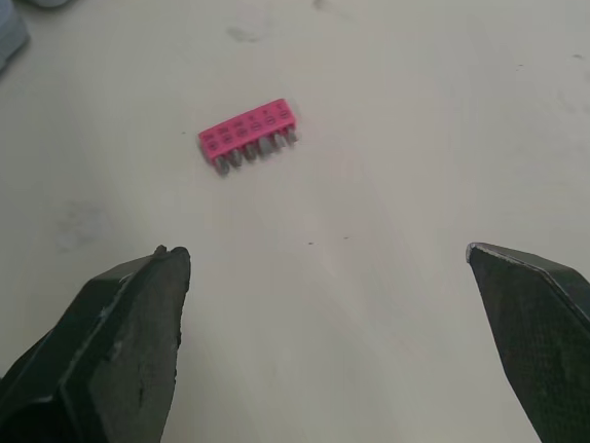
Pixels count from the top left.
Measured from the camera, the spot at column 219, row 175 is 19 centimeters away.
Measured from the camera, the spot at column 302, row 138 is 20 centimeters away.
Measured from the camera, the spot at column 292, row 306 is 17 centimeters away.
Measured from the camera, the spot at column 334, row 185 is 19 centimeters away.
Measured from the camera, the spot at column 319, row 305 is 17 centimeters away.
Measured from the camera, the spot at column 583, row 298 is 6 centimeters away.
